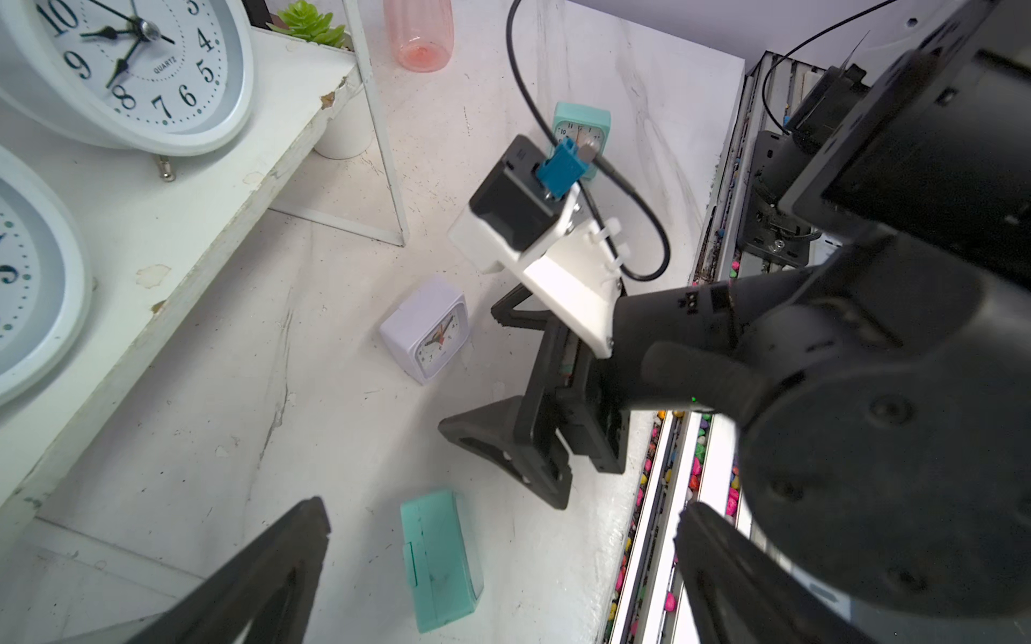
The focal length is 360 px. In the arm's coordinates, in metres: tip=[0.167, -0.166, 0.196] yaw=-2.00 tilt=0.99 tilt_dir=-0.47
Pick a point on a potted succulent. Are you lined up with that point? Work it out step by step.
Potted succulent: pixel (288, 21)
Where the gripper would land if it went straight down: (493, 533)
Error right in the picture: about -0.190 m
Error up in the picture: about 0.374 m
Picture right, in the arm's axes = (cos(yaw), sin(yaw)) = (cos(-2.00), sin(-2.00)) = (-0.416, -0.909)
Picture up, in the arm's axes = (-sin(yaw), cos(yaw)) = (0.909, -0.416)
Move = error right * picture right + error up * picture up = -0.190 * (-0.416, -0.909) + 0.374 * (0.909, -0.416) = (0.419, 0.017) m
Goal = tip + move = (0.167, -0.166) + (0.419, 0.017) = (0.586, -0.149) m
Length of the move = sqrt(0.419^2 + 0.017^2) = 0.419 m
Lined up (within 0.02 m)? 0.419 >= 0.02, so no
